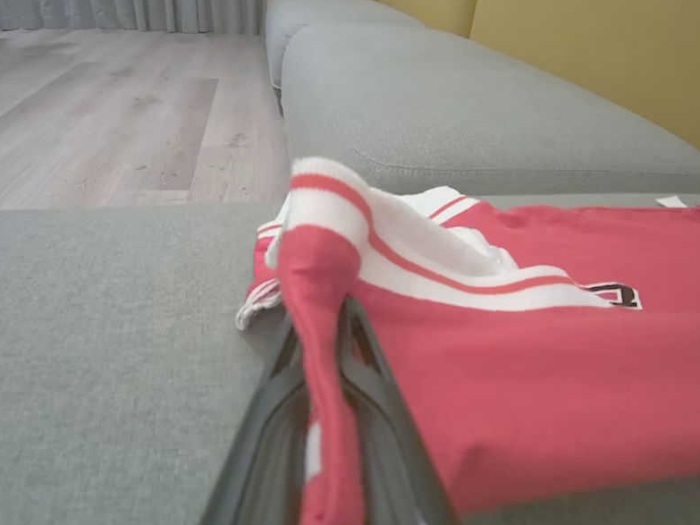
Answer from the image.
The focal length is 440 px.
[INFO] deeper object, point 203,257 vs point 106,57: point 106,57
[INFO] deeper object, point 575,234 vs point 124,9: point 124,9
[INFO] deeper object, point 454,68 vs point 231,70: point 231,70
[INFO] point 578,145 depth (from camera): 0.581 m
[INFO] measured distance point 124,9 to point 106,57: 0.961 m
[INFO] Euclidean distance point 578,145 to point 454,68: 0.321 m
